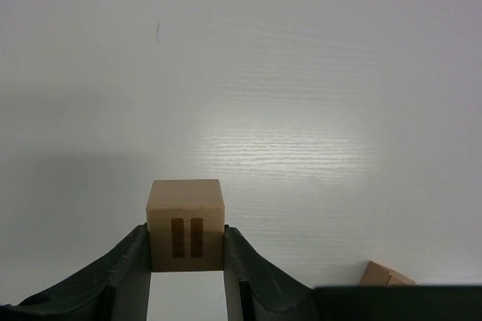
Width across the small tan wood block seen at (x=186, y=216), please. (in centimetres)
3.0 centimetres

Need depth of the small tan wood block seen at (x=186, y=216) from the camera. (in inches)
5.3 inches

